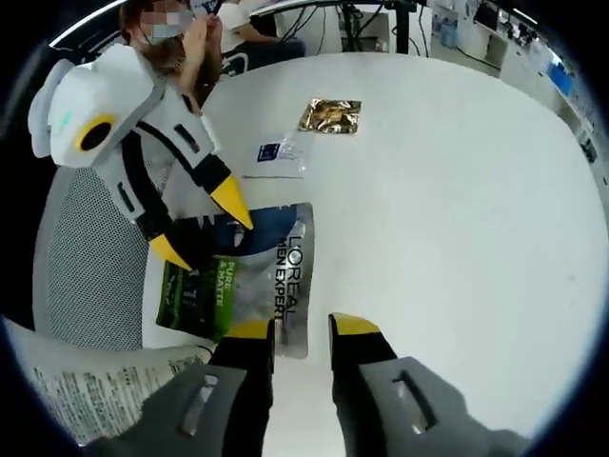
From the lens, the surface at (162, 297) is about 161 mm away.
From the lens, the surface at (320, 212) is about 160 mm away.
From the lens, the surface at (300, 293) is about 139 mm away.
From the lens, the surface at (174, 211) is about 199 mm away.
